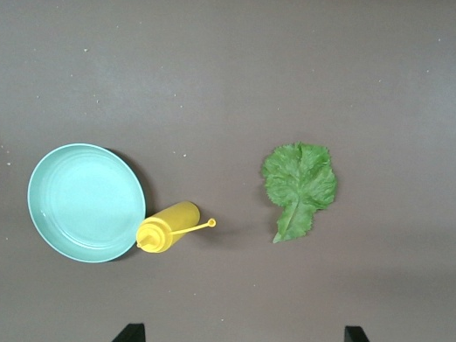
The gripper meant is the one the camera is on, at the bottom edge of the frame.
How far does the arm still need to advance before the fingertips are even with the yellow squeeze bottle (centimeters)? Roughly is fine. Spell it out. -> twenty-seven centimetres
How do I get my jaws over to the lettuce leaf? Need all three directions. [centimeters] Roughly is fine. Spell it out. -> right by six centimetres, then up by five centimetres, then forward by thirty-eight centimetres
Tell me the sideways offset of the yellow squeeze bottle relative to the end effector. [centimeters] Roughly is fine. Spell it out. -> left by twelve centimetres
